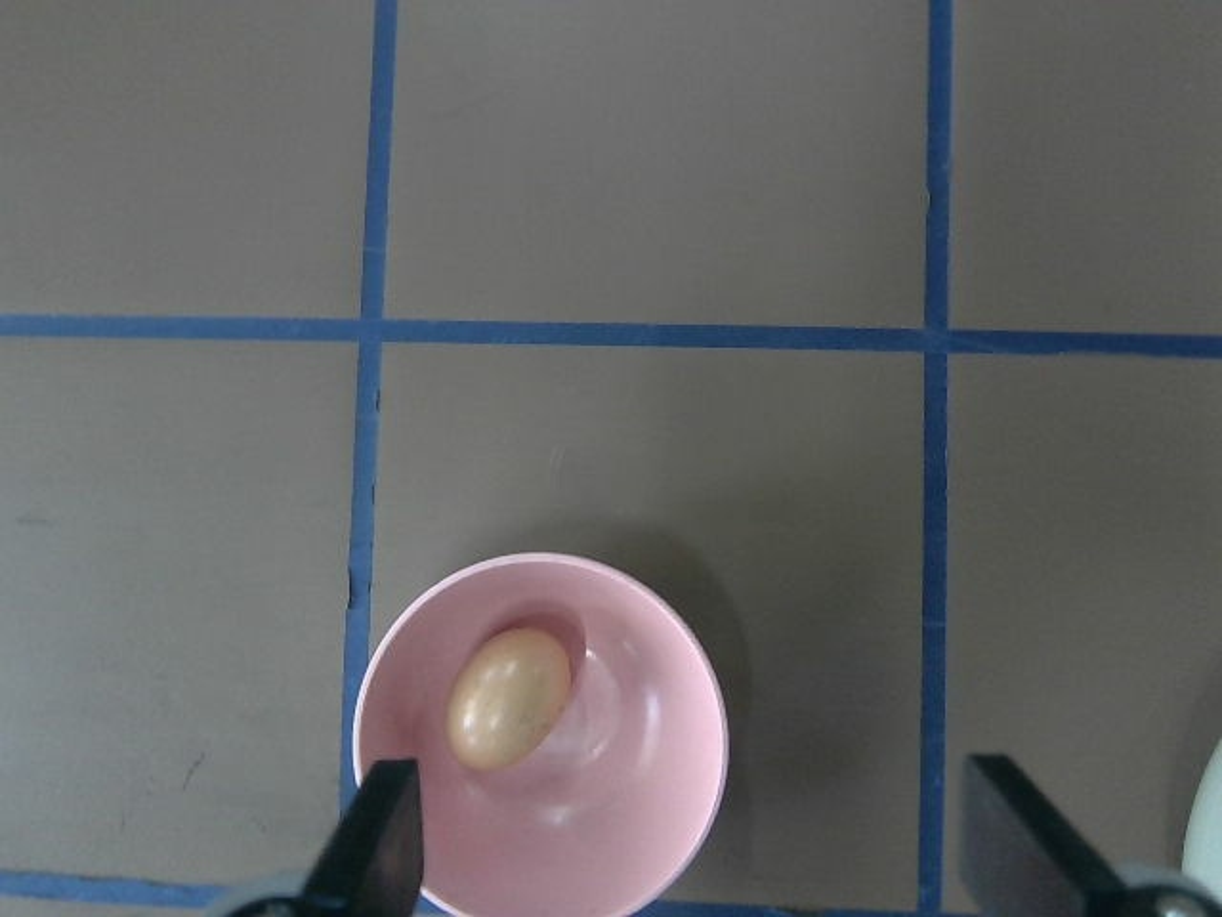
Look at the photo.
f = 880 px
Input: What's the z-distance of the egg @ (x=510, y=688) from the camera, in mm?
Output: The depth is 343 millimeters.
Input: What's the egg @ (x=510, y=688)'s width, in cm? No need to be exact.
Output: Approximately 4 centimeters.
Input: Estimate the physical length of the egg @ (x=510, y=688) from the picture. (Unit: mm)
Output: It comes to about 59 millimeters.
